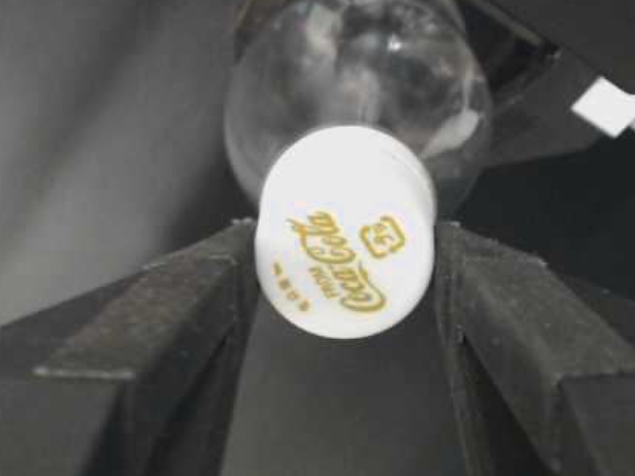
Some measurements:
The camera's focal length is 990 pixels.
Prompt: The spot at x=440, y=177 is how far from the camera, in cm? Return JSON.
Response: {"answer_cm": 22.3}

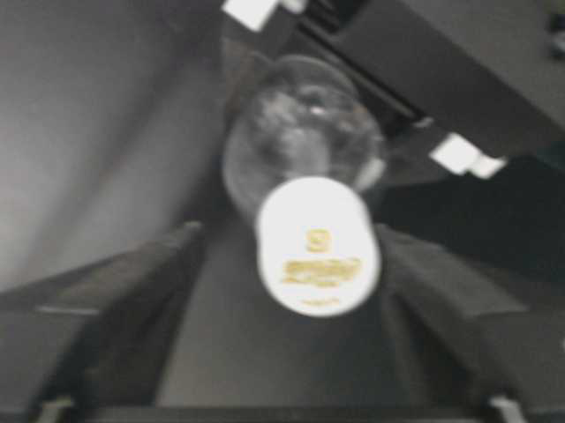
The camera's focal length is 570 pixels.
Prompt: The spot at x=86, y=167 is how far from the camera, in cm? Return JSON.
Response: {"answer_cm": 32.9}

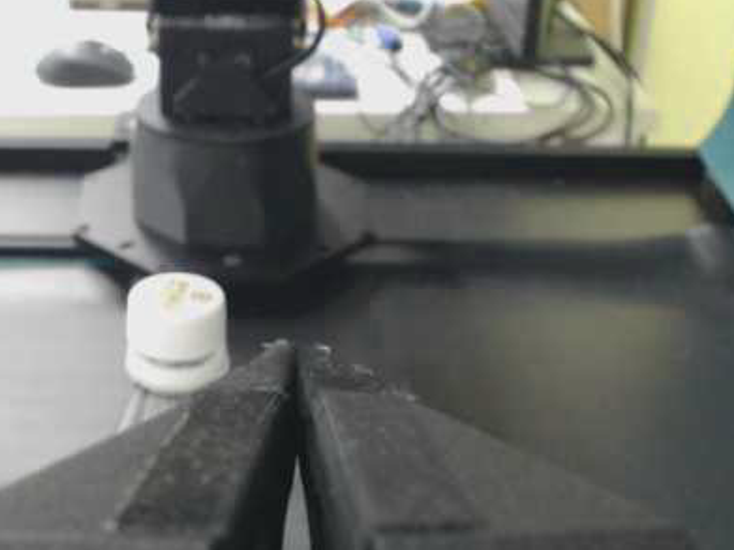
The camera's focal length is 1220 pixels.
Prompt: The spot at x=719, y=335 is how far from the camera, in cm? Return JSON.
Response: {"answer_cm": 75.2}

